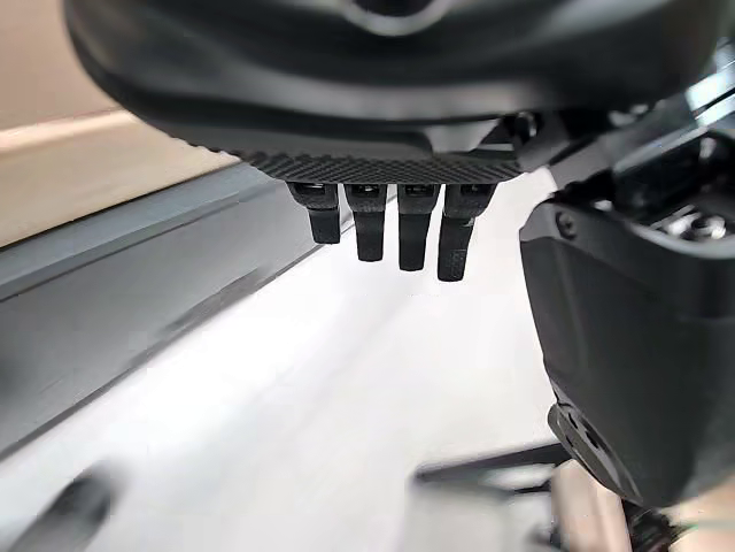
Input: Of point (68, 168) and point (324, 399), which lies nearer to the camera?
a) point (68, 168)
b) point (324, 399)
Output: a)
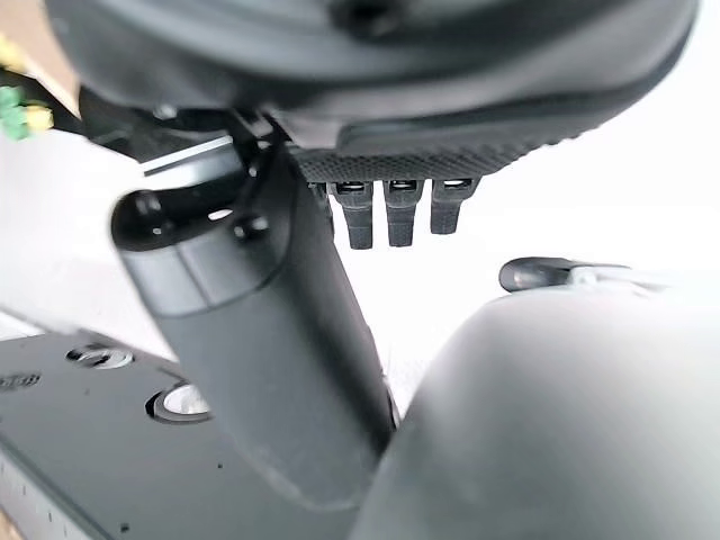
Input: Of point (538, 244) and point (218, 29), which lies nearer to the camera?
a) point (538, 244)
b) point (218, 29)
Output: b)
